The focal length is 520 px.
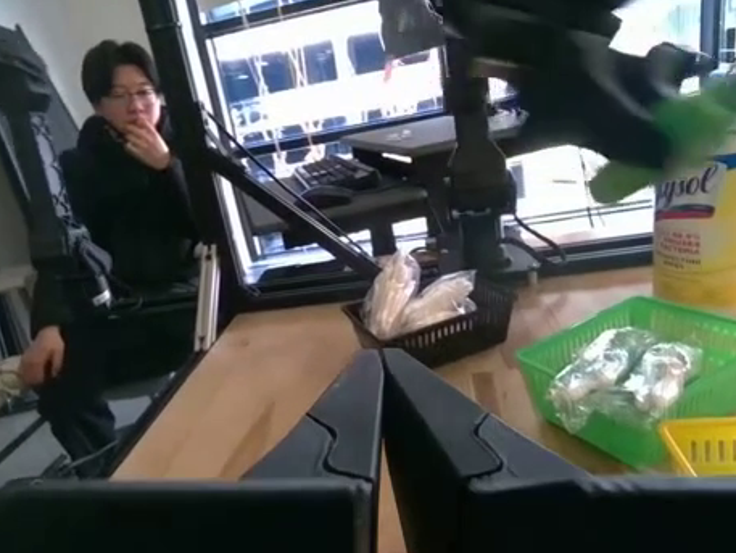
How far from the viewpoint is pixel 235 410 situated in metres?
0.51

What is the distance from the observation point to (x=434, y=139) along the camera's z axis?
1.03 meters

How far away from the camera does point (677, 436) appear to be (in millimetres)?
312

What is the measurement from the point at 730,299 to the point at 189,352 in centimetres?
60.8

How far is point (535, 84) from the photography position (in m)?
0.29

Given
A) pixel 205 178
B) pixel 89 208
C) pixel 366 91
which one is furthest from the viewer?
pixel 366 91

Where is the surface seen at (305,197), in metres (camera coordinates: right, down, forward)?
(-0.132, -0.164, 1.079)

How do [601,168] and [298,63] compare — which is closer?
[601,168]

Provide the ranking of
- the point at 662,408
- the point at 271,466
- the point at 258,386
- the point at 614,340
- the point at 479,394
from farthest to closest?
1. the point at 258,386
2. the point at 479,394
3. the point at 614,340
4. the point at 662,408
5. the point at 271,466

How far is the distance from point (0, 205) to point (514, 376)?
2.74 m

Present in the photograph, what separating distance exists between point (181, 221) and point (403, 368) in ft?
4.95

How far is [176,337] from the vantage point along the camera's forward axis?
802 mm

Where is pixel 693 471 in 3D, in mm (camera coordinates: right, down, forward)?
(180, 109, 299)

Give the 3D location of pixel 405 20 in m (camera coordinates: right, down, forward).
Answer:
(0.090, -0.638, 1.304)

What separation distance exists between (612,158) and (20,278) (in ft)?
5.60

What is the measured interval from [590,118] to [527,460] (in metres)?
0.26

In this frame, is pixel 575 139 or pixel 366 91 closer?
pixel 575 139

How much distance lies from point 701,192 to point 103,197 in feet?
4.64

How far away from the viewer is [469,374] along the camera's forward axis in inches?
20.00

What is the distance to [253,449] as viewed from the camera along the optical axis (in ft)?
1.47

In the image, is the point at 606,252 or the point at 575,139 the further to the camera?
the point at 606,252

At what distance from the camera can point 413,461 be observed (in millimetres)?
78

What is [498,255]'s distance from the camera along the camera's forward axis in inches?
27.73
